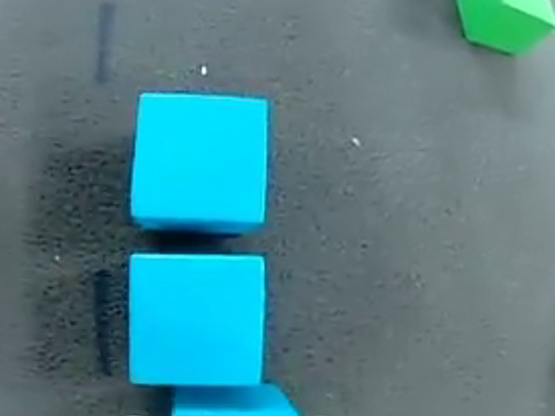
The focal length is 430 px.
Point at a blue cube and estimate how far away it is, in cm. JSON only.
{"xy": [200, 144], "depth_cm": 9.3}
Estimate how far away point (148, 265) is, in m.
0.092
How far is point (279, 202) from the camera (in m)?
0.125
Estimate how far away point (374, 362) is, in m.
0.126
